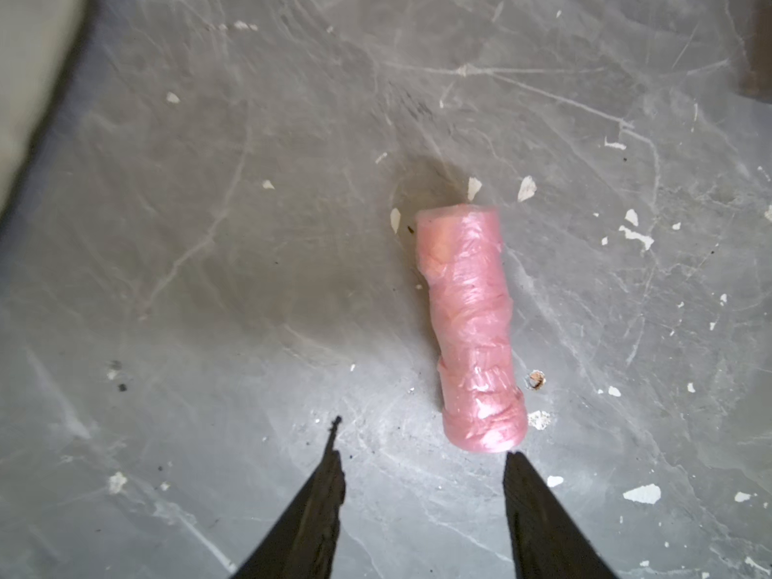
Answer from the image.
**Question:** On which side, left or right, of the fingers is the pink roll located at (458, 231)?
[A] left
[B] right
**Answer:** B

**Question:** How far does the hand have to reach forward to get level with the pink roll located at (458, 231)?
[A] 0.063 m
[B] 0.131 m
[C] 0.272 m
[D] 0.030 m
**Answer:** A

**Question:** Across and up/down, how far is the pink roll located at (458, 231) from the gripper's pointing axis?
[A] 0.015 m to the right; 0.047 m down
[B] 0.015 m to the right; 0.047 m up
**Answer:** B

